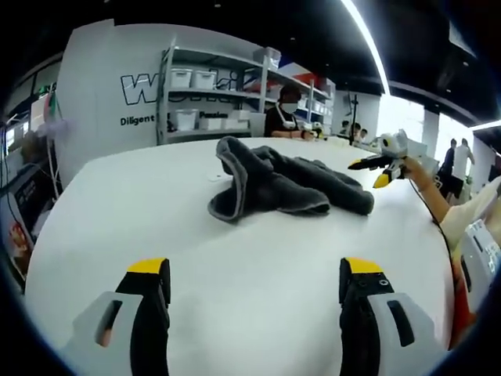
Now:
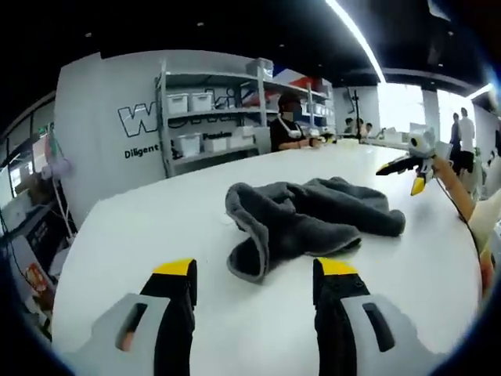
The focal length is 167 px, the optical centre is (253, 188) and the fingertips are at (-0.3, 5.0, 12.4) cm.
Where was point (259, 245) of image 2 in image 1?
[238, 183]
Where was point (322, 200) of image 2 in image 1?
[298, 167]
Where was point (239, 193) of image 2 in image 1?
[228, 142]
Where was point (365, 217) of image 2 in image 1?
[337, 190]
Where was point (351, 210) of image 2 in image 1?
[325, 181]
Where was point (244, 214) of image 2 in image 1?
[230, 155]
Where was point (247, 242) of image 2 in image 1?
[228, 191]
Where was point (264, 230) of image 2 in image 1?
[244, 172]
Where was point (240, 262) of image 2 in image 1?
[219, 206]
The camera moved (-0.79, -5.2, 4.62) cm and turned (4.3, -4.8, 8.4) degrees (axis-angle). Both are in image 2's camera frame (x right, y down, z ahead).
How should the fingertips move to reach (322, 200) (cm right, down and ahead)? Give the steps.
Match in image 1: (298, 167)
Lens distortion: small
With the camera's turn undone = (298, 167) rotated by (-4.3, 4.8, -8.4) degrees = (310, 172)
Shift in y = 172 - 200 = -28 px
Pixels from centre = 172 - 188 = -16 px
Depth = (focal length * move down - pixels from centre * move ahead) / shift = (167 * (-5.2) - (-16) * 4.62) / (-28) = (-868.4 - (-73.92)) / (-28) = -794.48 / (-28) = 28.4 cm
Right of the camera ≈ 12.6 cm
Down from the camera ≈ 2.1 cm
From the fingertips = (right, down, depth) - fingertips = (12.6, 2.1, 28.4) - (-0.3, 5.0, 12.4) = (12.9, -2.9, 16.0) cm
Would closing now pinch that exact spot? no
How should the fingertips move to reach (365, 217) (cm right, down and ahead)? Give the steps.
Match in image 1: (337, 190)
Lens distortion: too large to triangulate
Depth ≈ 25.0 cm
Right of the camera ≈ 20.4 cm
Down from the camera ≈ 5.3 cm
From the fingertips = (right, down, depth) - fingertips = (20.4, 5.3, 25.0) - (-0.3, 5.0, 12.4) = (20.7, 0.3, 12.6) cm
Would closing now pinch that exact spot? no
